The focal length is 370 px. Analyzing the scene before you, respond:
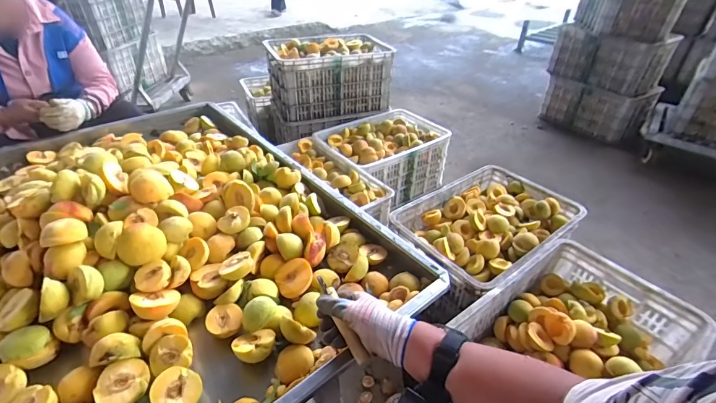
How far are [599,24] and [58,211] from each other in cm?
239.5

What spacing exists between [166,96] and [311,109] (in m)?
1.214

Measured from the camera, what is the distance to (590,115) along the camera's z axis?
248.1 cm

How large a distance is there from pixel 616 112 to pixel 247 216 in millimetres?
2572

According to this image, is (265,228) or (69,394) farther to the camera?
(265,228)

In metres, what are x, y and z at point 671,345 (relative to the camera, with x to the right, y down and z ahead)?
(0.792, 0.364, 0.927)

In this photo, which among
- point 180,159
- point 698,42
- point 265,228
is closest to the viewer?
point 265,228

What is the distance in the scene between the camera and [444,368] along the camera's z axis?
0.427 metres

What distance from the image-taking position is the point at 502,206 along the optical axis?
119.5 centimetres

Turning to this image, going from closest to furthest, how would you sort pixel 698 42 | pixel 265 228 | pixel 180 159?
pixel 265 228 < pixel 180 159 < pixel 698 42

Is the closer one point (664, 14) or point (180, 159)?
point (180, 159)

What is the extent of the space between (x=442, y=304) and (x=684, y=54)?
6.877 ft

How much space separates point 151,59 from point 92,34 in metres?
0.418

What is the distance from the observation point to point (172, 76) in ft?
8.129

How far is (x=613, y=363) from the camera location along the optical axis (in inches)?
31.21

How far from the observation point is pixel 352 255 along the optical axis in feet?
2.401

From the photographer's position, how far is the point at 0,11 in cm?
105.8

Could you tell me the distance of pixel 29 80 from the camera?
1.165 meters

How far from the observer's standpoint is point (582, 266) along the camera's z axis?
3.431ft

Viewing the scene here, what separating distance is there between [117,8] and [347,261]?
6.888 ft

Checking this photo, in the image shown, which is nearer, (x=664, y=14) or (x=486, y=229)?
(x=486, y=229)

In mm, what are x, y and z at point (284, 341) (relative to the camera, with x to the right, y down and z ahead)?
(-119, 226, 594)

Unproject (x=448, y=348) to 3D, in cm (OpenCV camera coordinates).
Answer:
(10.8, 17.6, 44.0)
